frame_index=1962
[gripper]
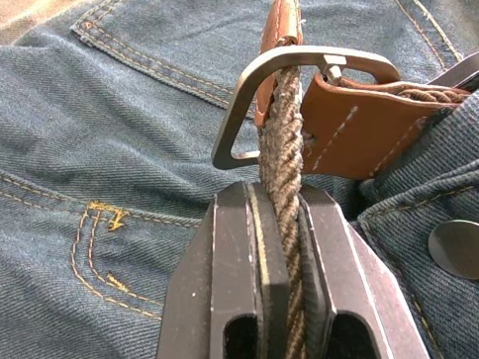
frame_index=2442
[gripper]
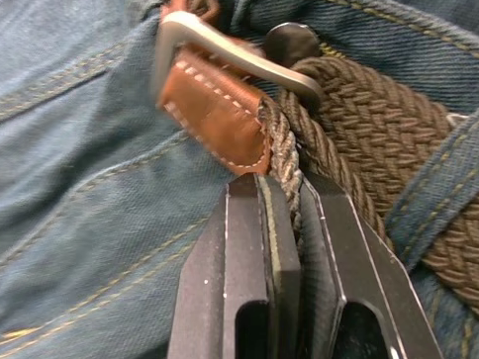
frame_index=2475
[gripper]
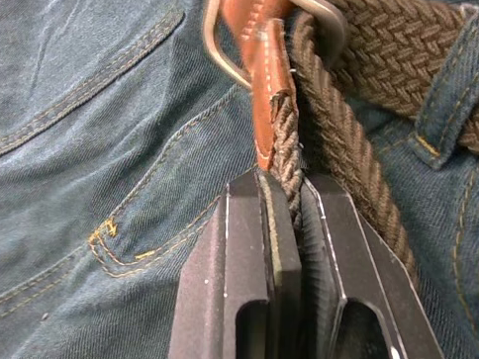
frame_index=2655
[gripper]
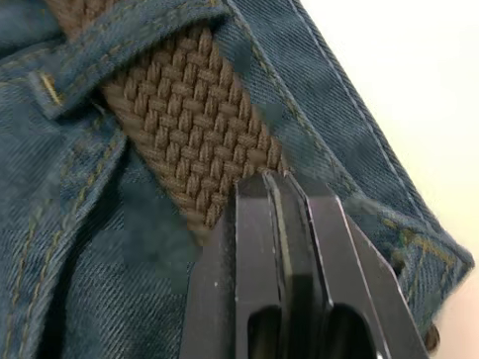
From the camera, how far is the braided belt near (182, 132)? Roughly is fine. ~4 inches
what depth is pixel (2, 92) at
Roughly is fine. ~4 inches
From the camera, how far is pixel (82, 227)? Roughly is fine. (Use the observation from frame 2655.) ~4 inches
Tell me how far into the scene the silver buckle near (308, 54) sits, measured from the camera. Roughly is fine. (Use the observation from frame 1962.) ~3 inches
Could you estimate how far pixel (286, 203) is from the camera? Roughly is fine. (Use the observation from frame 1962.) ~3 inches
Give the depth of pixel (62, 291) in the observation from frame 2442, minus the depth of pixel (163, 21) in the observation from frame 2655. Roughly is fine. 1 inch
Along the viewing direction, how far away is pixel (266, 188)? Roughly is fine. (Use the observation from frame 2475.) ~3 inches
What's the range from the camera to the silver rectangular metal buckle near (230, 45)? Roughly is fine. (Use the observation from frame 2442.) ~4 inches
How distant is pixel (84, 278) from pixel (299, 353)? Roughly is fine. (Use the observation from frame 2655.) ~2 inches
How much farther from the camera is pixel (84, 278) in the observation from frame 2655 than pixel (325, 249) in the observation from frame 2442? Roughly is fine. 1 inch
